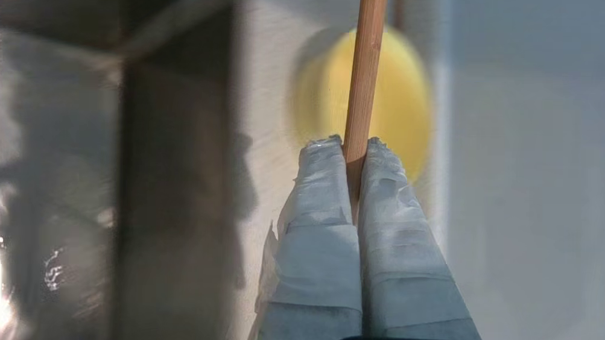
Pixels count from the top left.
The actual distance between the point at (277, 144) and the pale yellow bowl @ (401, 94) is close to 12.1 cm.
The scene depth at the pale yellow bowl @ (401, 94) is 32.8 cm.
From the viewpoint of this photo, the point at (277, 144) is 28.1 cm away.
